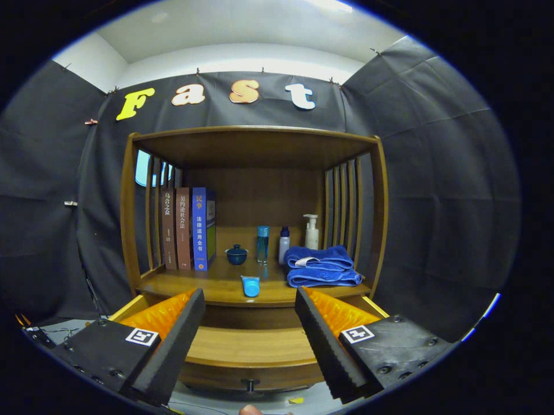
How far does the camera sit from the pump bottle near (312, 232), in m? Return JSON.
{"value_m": 0.598}
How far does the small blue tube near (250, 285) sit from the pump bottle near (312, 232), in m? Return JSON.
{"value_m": 0.308}
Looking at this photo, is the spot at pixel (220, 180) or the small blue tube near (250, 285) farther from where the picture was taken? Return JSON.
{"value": "spot at pixel (220, 180)"}
